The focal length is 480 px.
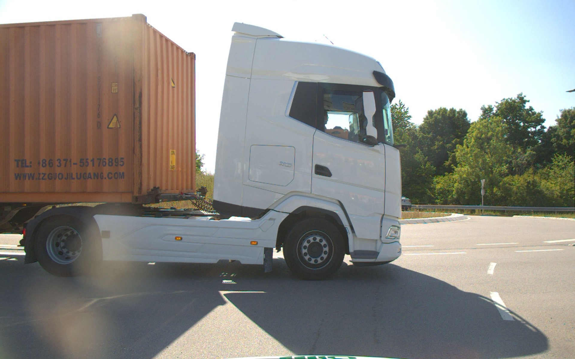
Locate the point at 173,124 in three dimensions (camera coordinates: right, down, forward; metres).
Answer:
(-2.41, -1.01, 9.80)

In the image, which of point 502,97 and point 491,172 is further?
point 502,97

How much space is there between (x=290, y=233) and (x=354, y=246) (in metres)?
1.05

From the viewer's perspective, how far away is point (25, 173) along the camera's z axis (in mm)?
7948

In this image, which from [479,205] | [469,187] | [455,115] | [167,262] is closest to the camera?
[167,262]

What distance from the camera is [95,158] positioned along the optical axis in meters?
7.76

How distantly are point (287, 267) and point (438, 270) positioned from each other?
2915mm

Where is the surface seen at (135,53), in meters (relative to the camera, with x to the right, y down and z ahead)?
(-2.67, -2.00, 8.26)

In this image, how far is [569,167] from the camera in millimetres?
46645

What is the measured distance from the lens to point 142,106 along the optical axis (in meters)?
8.41

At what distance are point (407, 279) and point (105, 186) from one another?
5031 mm

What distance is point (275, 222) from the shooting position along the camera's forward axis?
25.4 feet

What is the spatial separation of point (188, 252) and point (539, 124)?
6342 centimetres

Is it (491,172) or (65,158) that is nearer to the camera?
(65,158)

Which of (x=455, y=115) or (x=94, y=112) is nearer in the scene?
(x=94, y=112)

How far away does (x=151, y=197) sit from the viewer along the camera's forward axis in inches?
322

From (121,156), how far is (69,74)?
1.55m

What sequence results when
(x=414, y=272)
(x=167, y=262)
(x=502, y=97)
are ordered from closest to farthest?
(x=167, y=262) < (x=414, y=272) < (x=502, y=97)

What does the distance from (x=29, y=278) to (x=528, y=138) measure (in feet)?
212

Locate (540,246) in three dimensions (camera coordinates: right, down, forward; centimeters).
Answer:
(628, 170, 1224)

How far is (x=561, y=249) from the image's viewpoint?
38.4 ft

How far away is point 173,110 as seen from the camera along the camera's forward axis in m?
9.71

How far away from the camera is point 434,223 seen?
63.4 ft
